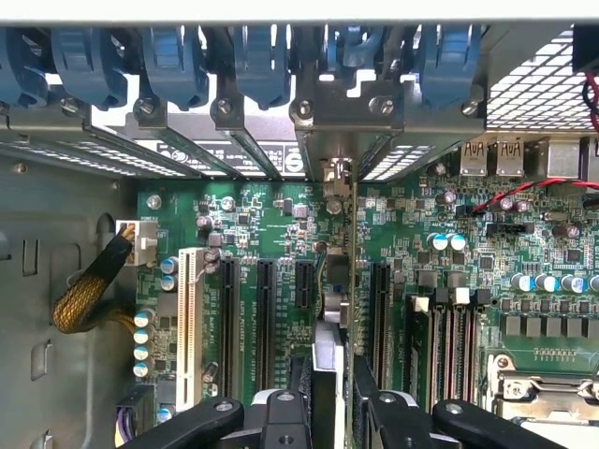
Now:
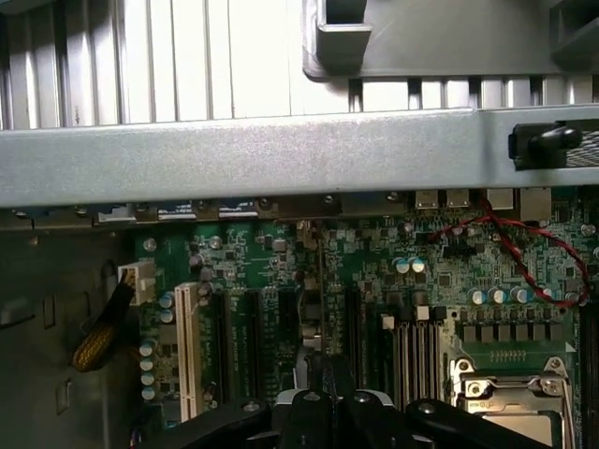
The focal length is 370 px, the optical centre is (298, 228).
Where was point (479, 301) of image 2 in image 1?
[527, 288]
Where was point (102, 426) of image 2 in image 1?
[85, 401]
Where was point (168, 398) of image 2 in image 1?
[163, 378]
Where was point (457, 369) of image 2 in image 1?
[495, 366]
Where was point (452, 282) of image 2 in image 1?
[494, 265]
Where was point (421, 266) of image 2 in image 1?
[461, 243]
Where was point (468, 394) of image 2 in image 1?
[507, 395]
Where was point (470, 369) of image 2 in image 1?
[510, 366]
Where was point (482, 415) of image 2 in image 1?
[522, 422]
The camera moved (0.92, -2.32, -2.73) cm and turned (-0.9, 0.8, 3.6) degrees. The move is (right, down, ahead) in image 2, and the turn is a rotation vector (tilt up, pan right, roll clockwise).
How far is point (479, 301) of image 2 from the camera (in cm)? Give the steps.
Same point in image 1: (527, 288)
Lens distortion: small
Corrected for the turn = (527, 288) rotated by (0.9, -0.8, -3.6) degrees = (523, 267)
Shift in x = 523 − 479 = 44 px
Pixels from centre = 523 − 298 = 225 px
Depth = (focal length × move right − pixels from centre × move ahead) / shift = (370 × 0.92 − 225 × (-2.73)) / 44 = (340.4 − (-614.25)) / 44 = 954.65 / 44 = 21.7 cm
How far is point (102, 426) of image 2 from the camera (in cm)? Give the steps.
Same point in image 1: (85, 401)
Lens distortion: small
Corrected for the turn = (85, 401) rotated by (0.9, -0.8, -3.6) degrees = (91, 408)
Shift in y = 408 − 426 = -18 px
Pixels from centre = 408 − 228 = 180 px
Depth = (focal length × move down − pixels from centre × move ahead) / shift = (370 × (-2.32) − 180 × (-2.73)) / (-18) = (-858.4 − (-491.4)) / (-18) = -367 / (-18) = 20.4 cm
